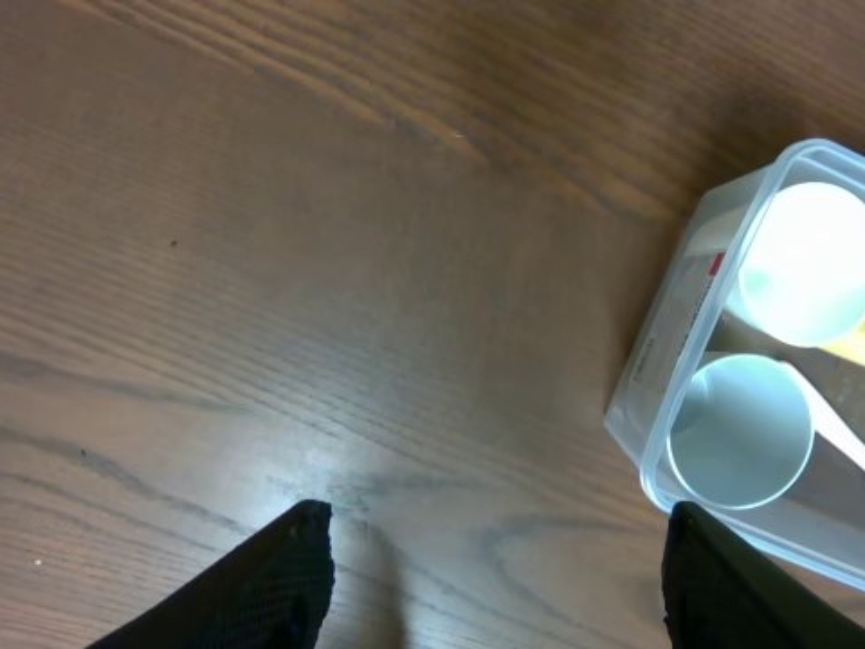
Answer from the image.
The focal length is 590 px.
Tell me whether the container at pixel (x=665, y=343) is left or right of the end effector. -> Looks like right.
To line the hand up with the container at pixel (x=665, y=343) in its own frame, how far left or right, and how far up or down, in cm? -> It's 9 centimetres to the right and 7 centimetres down in the gripper's frame.
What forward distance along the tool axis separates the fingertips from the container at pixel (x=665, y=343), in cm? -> Something like 20 centimetres.
